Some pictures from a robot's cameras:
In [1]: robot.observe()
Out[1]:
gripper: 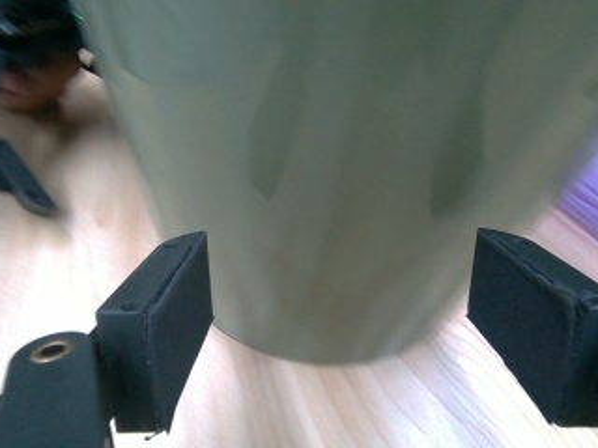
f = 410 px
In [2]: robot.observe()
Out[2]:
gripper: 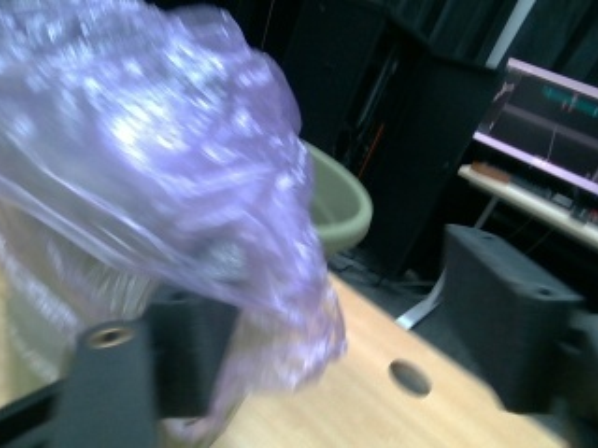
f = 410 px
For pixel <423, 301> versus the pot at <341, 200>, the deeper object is pixel <423, 301>.
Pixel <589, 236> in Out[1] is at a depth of 24.5 cm.
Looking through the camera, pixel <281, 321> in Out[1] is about 15.7 cm away.
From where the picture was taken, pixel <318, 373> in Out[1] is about 16.8 cm away.
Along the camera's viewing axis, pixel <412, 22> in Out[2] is 203.4 cm out.
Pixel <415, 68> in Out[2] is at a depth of 199.2 cm.
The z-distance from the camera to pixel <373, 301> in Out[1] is 14.6 cm.
